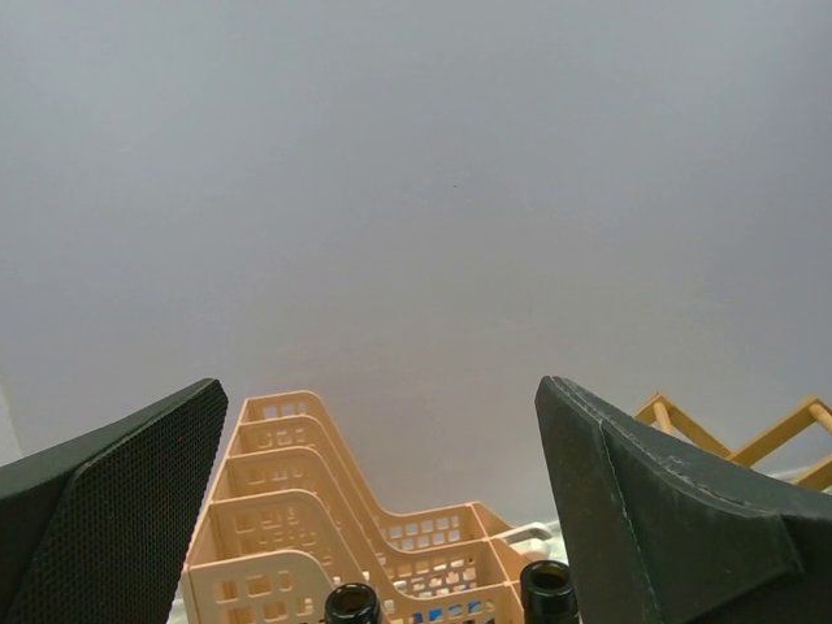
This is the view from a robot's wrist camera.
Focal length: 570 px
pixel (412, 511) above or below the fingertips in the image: Below
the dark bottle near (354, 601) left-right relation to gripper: Left
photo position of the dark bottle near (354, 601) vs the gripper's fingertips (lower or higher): Lower
